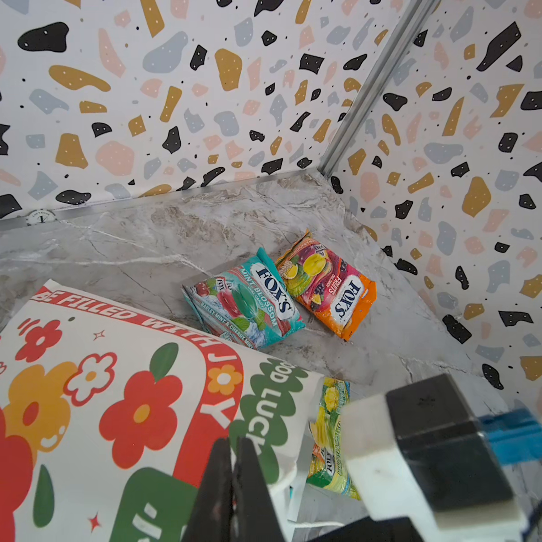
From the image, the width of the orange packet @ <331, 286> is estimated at 6 inches.
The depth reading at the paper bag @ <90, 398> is 7 inches.
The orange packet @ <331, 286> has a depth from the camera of 19 inches.
